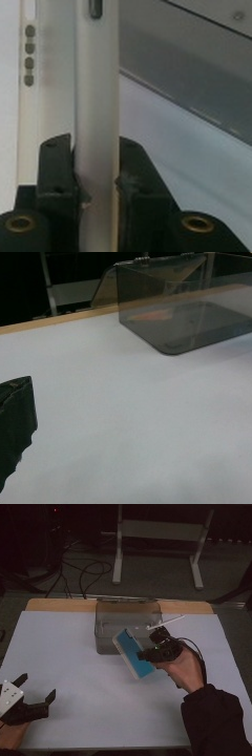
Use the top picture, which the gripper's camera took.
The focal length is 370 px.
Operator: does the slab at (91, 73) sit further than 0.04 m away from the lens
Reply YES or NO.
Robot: YES.
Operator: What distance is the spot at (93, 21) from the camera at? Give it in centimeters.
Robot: 8.2 cm.
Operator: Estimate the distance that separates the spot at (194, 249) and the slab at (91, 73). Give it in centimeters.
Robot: 4.1 cm.
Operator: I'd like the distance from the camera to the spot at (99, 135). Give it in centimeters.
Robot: 8.2 cm.
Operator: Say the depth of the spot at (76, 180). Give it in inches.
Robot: 3.2 in.
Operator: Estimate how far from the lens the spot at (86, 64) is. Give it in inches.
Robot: 3.2 in.
